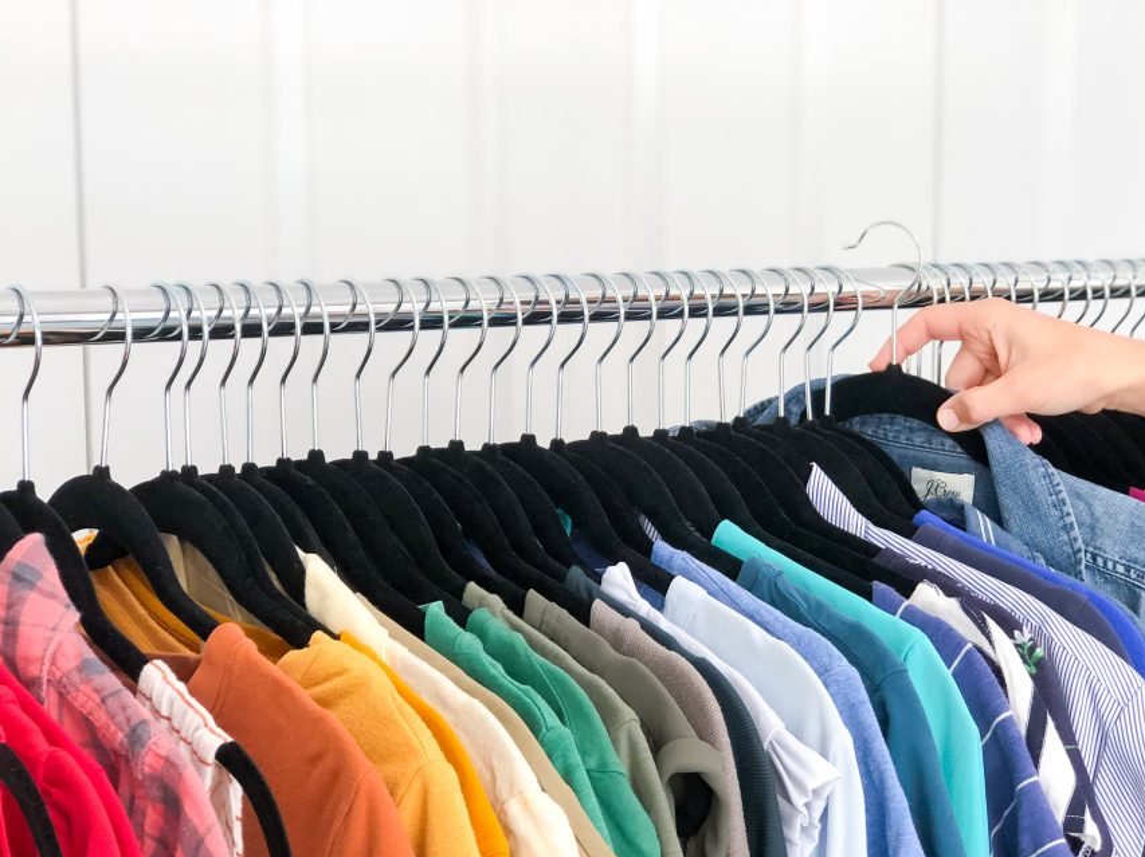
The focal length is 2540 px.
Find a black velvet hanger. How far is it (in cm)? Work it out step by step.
Location: (216, 549)
Edge pixels: (133, 488), (312, 628)
Apparent size = sqrt((312 - 133)^2 + (628 - 488)^2) = 227 px
True size ≈ 13.7 cm
Depth = focal length * true size / apparent size = 2540 * 13.7 / 227 = 153.3 cm
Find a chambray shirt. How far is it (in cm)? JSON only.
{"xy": [883, 805], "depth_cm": 155.1}
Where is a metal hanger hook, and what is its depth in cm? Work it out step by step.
Location: (32, 374)
Edge pixels: (22, 287), (26, 482)
Apparent size = sqrt((26 - 22)^2 + (482 - 287)^2) = 195 px
True size ≈ 11.6 cm
Depth = focal length * true size / apparent size = 2540 * 11.6 / 195 = 151.1 cm
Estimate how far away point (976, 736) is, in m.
1.586
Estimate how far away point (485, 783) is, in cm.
141.9
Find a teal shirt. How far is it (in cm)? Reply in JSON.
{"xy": [929, 692], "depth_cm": 159.8}
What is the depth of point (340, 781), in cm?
134.9
